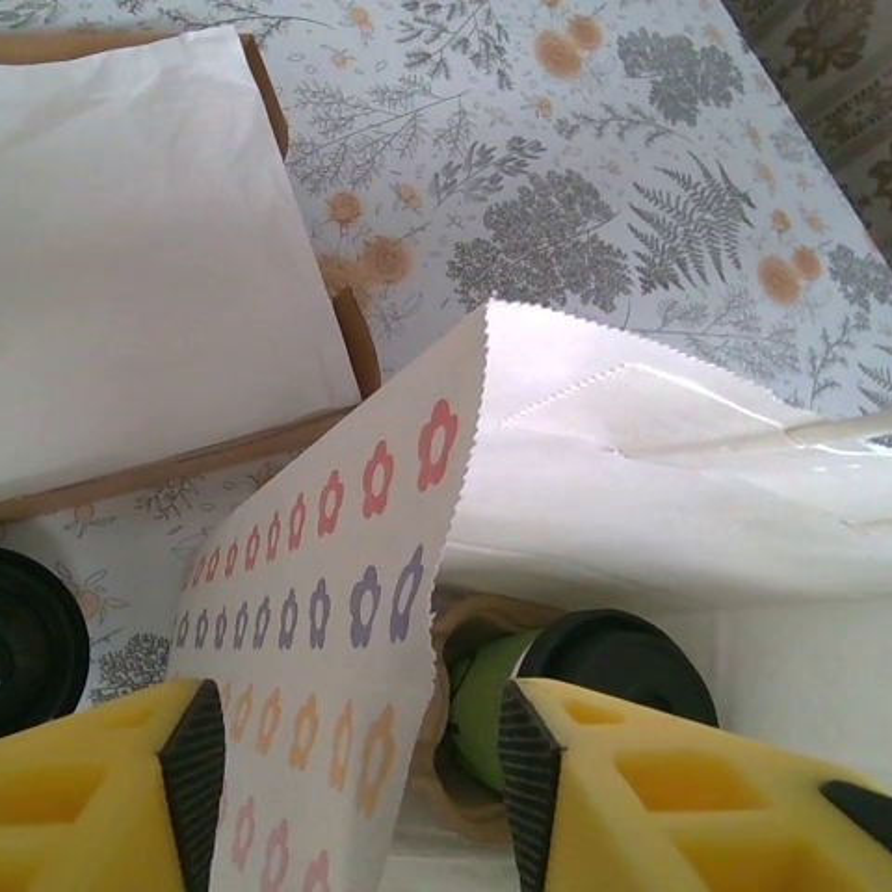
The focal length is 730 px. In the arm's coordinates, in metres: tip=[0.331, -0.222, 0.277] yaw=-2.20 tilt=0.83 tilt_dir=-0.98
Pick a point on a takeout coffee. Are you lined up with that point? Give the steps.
Takeout coffee: at (606, 660)
Going straight down, the gripper lands at: (362, 712)
Offset right in the picture ≈ 0.149 m
Offset up in the picture ≈ 0.011 m
Picture right, in the arm's axes = (cos(yaw), sin(yaw)) = (cos(-2.20), sin(-2.20)) = (-0.589, -0.808)
Picture up, in the arm's axes = (-sin(yaw), cos(yaw)) = (0.808, -0.589)
Move = offset right · picture right + offset up · picture up = 0.149 · (-0.589, -0.808) + 0.011 · (0.808, -0.589) = (-0.079, -0.127) m
Goal = tip + move = (0.331, -0.222) + (-0.079, -0.127) = (0.252, -0.349) m
Length of the move = √((-0.079)² + (-0.127)²) = 0.150 m
Lined up (within 0.02 m)? 0.150 ≥ 0.02, so no
